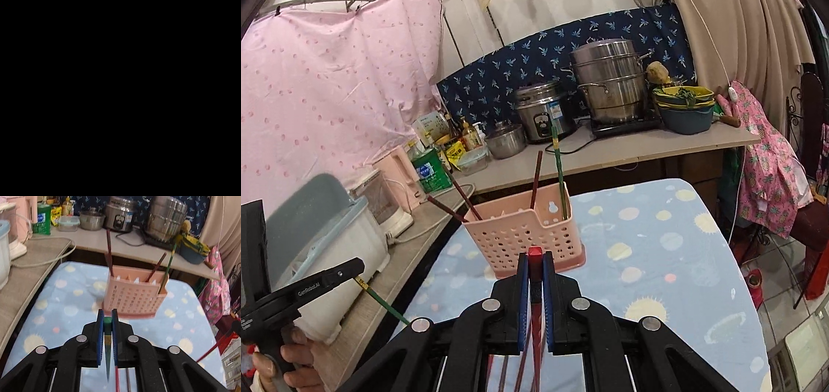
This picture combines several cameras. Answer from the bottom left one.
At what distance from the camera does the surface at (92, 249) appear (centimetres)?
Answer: Roughly 65 centimetres from the viewpoint.
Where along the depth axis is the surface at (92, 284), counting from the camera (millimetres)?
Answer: I'd say 502 millimetres.
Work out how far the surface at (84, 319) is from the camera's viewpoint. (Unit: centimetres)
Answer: The surface at (84, 319) sits about 38 centimetres away.
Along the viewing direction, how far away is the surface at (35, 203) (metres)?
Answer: Estimated at 0.40 metres.
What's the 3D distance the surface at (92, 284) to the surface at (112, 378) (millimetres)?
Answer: That's roughly 345 millimetres.
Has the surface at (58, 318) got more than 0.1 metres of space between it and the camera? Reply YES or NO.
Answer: YES
